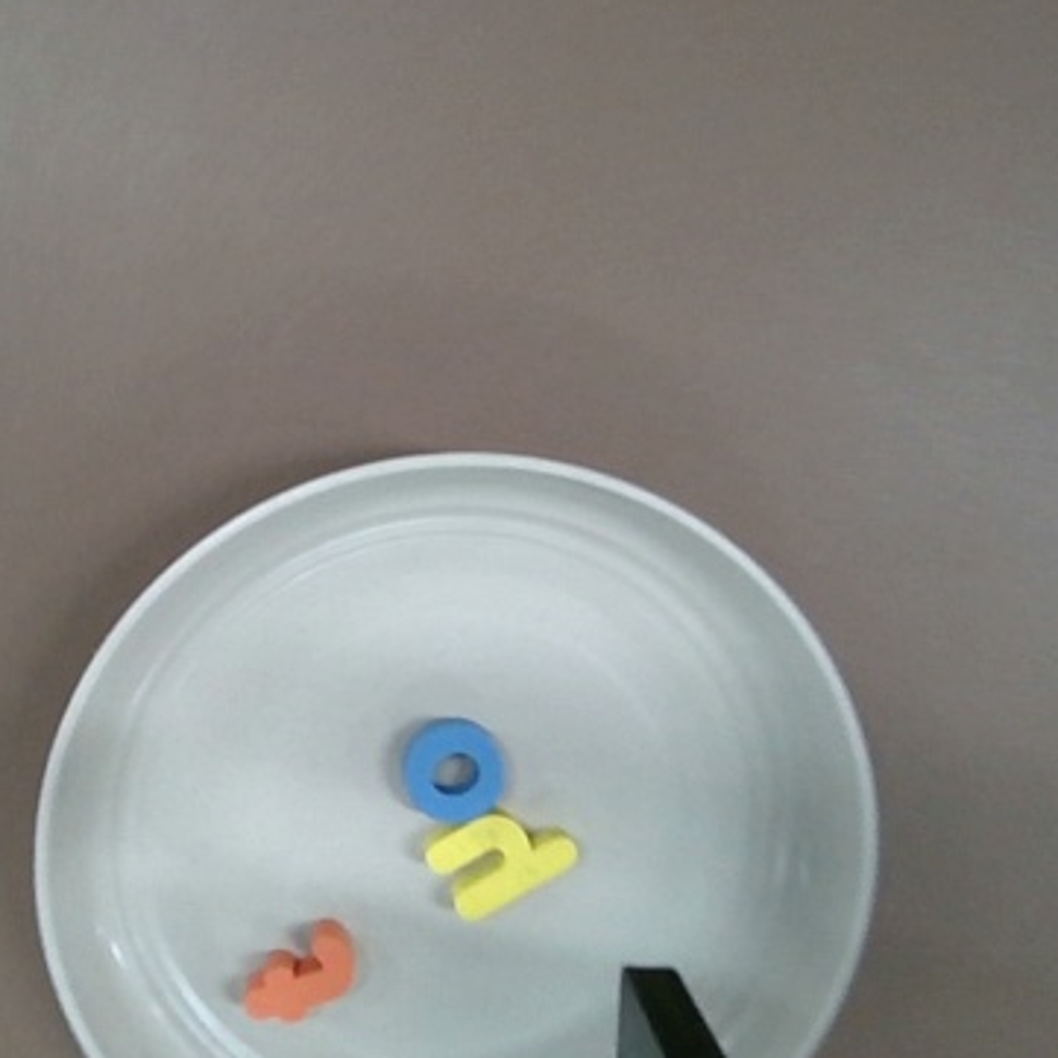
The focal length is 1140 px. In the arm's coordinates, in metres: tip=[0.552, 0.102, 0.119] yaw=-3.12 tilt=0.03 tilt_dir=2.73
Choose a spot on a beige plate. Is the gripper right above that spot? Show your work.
Beige plate: at (335, 825)
Going straight down, the gripper lands at: (308, 761)
Gap right in the picture ≈ 0.006 m
Gap up in the picture ≈ -0.016 m
Picture right, in the arm's axes = (cos(yaw), sin(yaw)) = (cos(-3.12), sin(-3.12)) = (-1.000, -0.022)
Picture up, in the arm's axes = (-sin(yaw), cos(yaw)) = (0.022, -1.000)
Move = gap right × picture right + gap up × picture up = 0.006 × (-1.000, -0.022) + (-0.016) × (0.022, -1.000) = (-0.006, 0.016) m
New position = tip + move = (0.552, 0.102) + (-0.006, 0.016) = (0.546, 0.118) m
Length of the move = √((-0.006)² + 0.016²) = 0.017 m
Lined up (within 0.02 m)? 0.017 < 0.02, so yes
